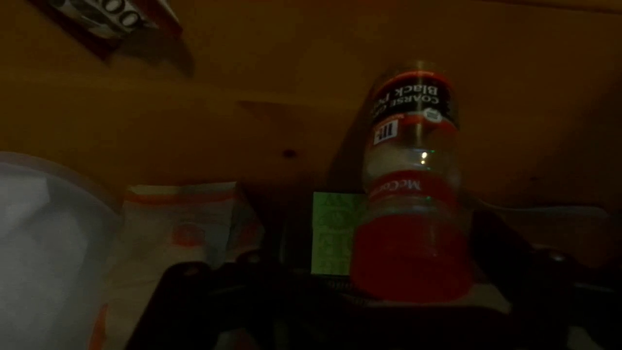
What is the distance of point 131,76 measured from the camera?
24.9cm

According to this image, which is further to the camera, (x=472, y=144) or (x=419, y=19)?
(x=472, y=144)

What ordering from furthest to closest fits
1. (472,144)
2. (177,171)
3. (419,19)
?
(177,171), (472,144), (419,19)

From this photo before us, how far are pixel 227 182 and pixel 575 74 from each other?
0.268 m

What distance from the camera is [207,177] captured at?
0.316 meters

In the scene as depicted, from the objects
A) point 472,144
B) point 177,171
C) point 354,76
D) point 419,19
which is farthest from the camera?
point 177,171

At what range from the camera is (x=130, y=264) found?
10.10 inches

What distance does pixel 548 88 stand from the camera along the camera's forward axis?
241mm

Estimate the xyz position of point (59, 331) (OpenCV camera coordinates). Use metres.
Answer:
(-0.191, 0.117, 0.268)

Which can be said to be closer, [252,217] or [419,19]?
[419,19]

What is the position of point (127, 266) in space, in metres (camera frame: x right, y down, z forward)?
(-0.133, 0.064, 0.255)

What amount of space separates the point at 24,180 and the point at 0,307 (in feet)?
0.321

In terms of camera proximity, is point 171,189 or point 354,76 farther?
point 171,189

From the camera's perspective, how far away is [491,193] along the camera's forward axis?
319mm

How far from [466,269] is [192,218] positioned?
0.214 metres

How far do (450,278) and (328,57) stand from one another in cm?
15.4

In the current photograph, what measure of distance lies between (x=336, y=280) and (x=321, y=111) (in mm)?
120

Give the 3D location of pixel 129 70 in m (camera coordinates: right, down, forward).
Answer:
(-0.127, -0.073, 0.246)

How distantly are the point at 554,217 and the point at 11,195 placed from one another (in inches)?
18.32

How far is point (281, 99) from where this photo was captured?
256 millimetres

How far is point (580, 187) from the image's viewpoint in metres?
0.306

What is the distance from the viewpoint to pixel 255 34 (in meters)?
0.223

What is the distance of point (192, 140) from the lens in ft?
0.945
